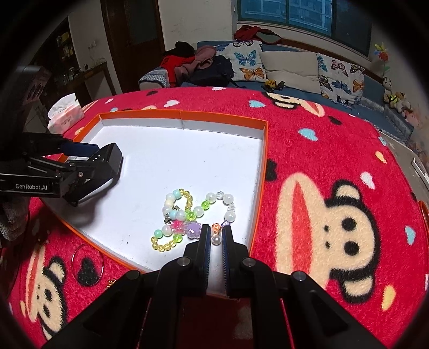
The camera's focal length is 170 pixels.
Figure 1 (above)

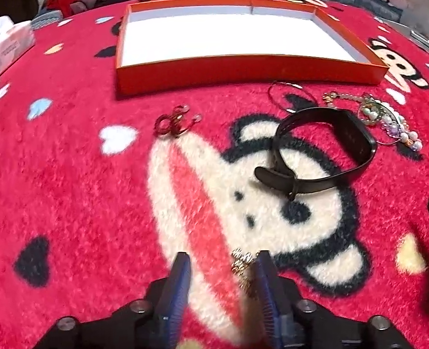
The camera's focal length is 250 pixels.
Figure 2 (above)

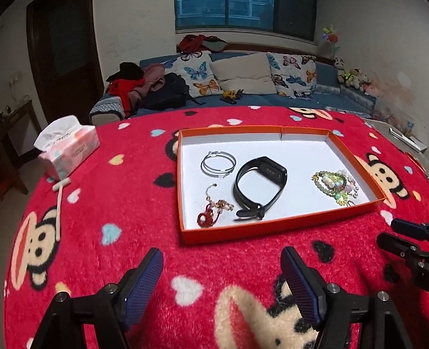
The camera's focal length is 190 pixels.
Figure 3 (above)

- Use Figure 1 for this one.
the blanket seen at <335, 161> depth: 0.178m
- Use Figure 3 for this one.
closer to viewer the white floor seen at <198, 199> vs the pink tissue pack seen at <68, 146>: the white floor
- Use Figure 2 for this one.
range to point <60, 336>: 0.054m
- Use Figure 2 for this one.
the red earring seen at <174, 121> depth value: 0.172m
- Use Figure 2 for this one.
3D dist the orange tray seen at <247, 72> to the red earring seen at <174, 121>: 0.091m
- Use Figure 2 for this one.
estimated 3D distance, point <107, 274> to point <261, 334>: 0.088m
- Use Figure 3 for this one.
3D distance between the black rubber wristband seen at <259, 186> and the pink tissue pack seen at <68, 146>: 0.340m
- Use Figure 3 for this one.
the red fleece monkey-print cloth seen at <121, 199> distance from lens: 0.245m
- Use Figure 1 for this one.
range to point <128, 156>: 0.201m
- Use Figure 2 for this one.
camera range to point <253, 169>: 0.163m
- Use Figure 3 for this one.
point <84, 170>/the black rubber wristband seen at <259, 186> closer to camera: the black rubber wristband seen at <259, 186>
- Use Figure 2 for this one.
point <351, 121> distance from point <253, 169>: 0.087m
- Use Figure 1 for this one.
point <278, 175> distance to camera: 0.175m
